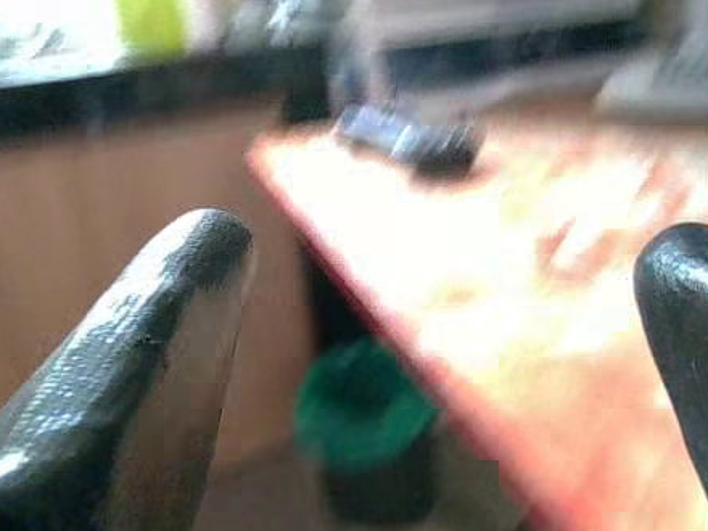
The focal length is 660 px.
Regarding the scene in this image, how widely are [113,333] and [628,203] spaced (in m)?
0.528

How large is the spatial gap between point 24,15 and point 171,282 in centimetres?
104.4

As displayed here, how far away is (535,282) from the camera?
42.9 cm

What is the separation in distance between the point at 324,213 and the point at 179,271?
516mm

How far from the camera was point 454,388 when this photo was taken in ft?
1.098

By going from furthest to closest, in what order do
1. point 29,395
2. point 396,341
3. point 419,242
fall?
point 419,242, point 396,341, point 29,395

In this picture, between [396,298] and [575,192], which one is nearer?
[396,298]

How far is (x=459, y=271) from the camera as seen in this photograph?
45.8 centimetres

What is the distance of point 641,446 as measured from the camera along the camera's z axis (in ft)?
0.917

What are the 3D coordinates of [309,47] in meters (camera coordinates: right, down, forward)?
(-0.068, -0.340, 1.005)

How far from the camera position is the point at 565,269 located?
44.0cm

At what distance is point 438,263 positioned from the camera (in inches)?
18.59

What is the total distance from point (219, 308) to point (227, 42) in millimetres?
957

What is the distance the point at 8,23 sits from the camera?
37.29 inches

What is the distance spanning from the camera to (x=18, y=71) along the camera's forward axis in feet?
2.989

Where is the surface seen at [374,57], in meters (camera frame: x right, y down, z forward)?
(0.031, -0.313, 0.965)

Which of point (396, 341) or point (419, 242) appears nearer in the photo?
point (396, 341)
